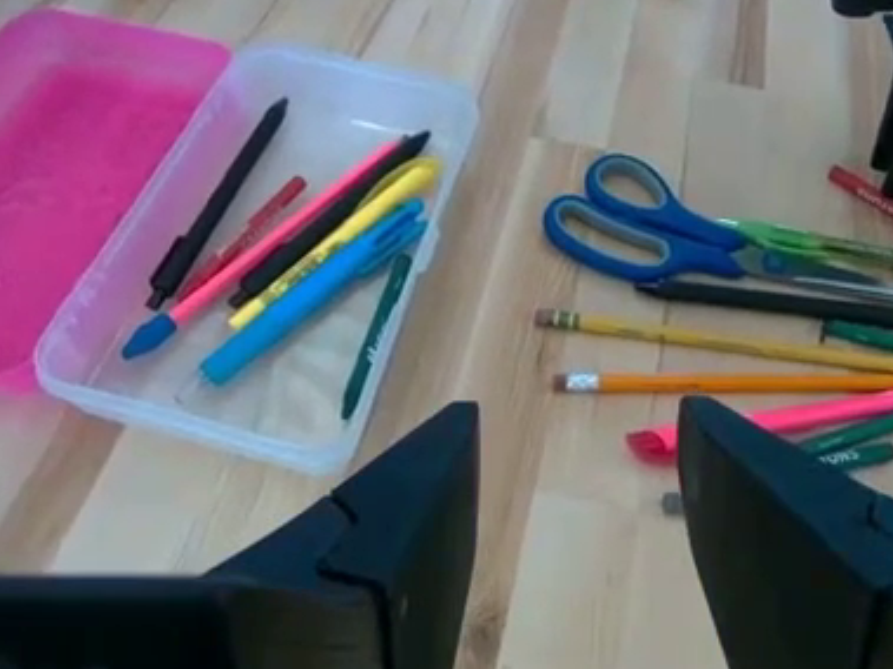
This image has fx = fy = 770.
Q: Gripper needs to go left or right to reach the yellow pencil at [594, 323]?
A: For the yellow pencil at [594, 323], it's right.
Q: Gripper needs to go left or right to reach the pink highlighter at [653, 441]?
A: For the pink highlighter at [653, 441], it's right.
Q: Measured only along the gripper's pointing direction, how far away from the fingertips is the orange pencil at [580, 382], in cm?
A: 21.5 centimetres.
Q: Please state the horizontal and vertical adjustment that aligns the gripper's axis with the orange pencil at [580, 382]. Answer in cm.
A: In the gripper's own frame, pointing the fingers straight at the orange pencil at [580, 382] calls for a shift of 1.9 centimetres right and 9.5 centimetres down.
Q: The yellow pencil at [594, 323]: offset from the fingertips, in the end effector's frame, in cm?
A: The TCP reaches the yellow pencil at [594, 323] after a tool-frame translation of 2.7 centimetres right, 7.6 centimetres down and 24.0 centimetres forward.
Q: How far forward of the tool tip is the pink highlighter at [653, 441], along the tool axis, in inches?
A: Approx. 7.5 inches.
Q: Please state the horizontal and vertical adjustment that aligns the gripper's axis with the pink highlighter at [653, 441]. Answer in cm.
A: The gripper should go 4.9 centimetres right and 11.2 centimetres down.
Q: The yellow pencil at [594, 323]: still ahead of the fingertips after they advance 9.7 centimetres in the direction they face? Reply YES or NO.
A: YES
